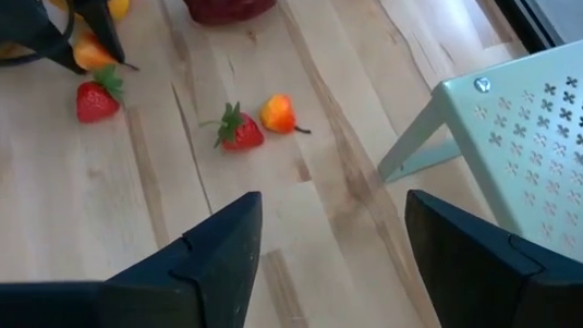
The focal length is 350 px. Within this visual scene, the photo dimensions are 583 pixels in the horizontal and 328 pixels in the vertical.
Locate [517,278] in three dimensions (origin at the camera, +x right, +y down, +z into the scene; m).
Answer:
(0.038, 0.019, 0.058)

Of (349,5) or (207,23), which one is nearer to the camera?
(207,23)

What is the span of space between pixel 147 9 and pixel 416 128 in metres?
0.276

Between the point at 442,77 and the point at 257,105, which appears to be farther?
the point at 442,77

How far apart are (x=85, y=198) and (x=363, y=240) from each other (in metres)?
0.220

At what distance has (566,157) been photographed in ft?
0.568

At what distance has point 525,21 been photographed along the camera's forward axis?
356mm

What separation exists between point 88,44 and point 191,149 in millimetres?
117

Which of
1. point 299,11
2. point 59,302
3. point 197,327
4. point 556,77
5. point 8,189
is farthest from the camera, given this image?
point 299,11

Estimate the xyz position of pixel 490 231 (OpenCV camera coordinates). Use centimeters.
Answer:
(4.3, 1.4, 7.4)

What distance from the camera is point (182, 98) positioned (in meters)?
0.314

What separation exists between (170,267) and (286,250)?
0.729ft

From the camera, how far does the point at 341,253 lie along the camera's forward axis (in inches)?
11.18

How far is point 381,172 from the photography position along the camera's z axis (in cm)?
30.0

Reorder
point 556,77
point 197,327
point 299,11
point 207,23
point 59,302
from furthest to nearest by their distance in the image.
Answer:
point 299,11 > point 207,23 > point 556,77 > point 197,327 > point 59,302

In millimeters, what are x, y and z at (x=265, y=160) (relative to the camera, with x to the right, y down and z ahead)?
(-22, -3, 303)

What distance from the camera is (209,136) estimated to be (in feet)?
1.001

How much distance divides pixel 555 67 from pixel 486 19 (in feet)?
0.712

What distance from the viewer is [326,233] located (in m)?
0.288

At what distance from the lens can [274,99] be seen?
0.293 m

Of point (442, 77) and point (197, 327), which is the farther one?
point (442, 77)

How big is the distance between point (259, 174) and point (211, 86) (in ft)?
0.303

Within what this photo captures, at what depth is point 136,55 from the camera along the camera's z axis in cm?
32.3
